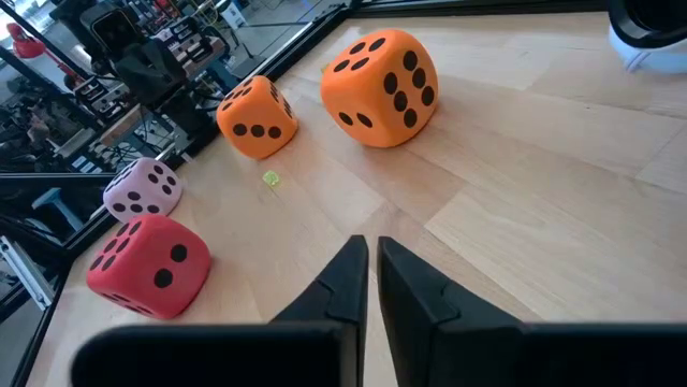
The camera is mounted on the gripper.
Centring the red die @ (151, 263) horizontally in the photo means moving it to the right.
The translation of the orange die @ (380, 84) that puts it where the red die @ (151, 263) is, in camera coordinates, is 20.6 centimeters left, 15.3 centimeters down and 3.5 centimeters forward.
